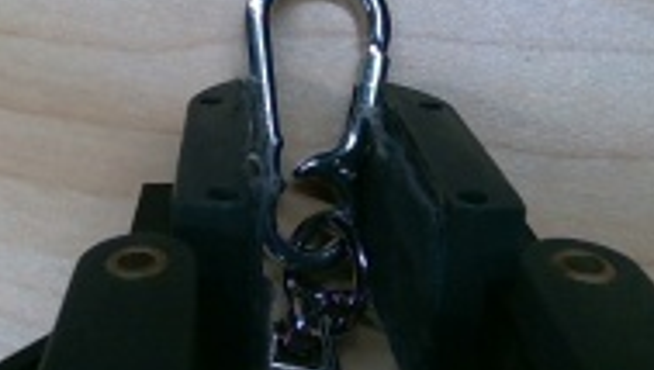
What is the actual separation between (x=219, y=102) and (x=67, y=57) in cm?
3.5

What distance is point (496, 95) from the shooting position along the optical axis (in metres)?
0.115

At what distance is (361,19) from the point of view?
0.374ft

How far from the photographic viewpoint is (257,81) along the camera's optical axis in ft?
0.351

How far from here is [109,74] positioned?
11.2cm

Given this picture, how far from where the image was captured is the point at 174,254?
0.071 m

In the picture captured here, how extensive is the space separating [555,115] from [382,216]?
4.0 centimetres

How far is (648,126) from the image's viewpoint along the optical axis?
0.379 ft

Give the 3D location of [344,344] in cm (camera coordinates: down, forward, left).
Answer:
(1.9, 9.5, -0.2)

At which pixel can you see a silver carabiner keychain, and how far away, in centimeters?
(316, 36), 11.4 centimeters

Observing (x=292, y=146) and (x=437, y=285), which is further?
(x=292, y=146)

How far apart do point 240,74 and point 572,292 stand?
6.1cm

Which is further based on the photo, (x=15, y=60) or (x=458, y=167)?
(x=15, y=60)

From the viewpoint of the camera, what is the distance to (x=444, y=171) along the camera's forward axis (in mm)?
78

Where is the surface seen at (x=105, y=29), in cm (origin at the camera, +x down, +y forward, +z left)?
(-2.4, 11.2, 3.4)

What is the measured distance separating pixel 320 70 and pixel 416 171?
3.6 centimetres

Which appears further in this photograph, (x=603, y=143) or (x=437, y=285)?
(x=603, y=143)

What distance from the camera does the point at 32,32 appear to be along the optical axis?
11.1cm
